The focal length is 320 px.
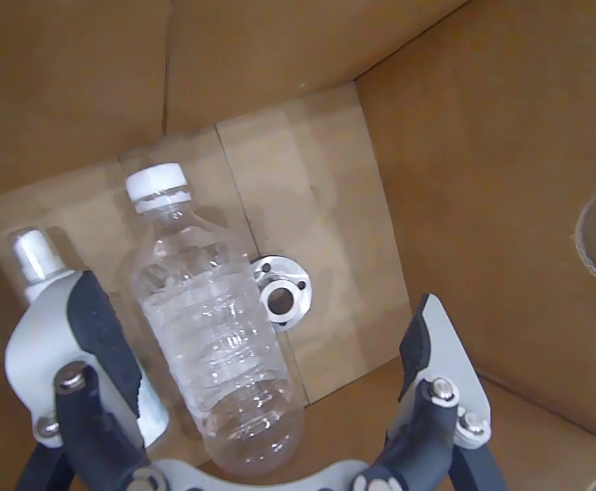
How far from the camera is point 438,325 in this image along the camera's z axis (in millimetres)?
105

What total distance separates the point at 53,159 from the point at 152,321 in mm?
94

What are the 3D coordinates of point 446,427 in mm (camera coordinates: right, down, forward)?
(34, 42, 71)

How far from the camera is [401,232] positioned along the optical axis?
0.825ft

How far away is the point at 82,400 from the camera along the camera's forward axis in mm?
62

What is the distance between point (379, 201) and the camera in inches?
9.97

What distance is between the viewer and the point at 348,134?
24.1 centimetres

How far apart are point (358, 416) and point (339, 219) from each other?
143 millimetres

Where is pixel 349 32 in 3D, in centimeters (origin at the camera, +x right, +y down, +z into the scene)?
(2.2, -9.3, 14.9)

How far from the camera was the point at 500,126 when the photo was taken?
0.167 metres

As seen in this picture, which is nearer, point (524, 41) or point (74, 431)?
point (74, 431)

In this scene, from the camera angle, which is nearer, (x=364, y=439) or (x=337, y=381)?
(x=364, y=439)

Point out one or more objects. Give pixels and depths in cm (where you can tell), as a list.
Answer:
- cardboard box (479, 162): 18.2 cm
- white-capped bottle (30, 258): 14.5 cm
- clear plastic bottle (211, 319)
- metal flange (281, 294): 21.7 cm

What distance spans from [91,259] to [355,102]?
0.684 feet

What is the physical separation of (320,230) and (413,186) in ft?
0.223

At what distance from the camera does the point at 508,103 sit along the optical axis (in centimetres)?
16.0

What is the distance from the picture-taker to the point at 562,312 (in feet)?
0.544

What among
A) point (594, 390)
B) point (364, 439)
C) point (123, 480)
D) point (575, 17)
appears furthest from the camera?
point (364, 439)
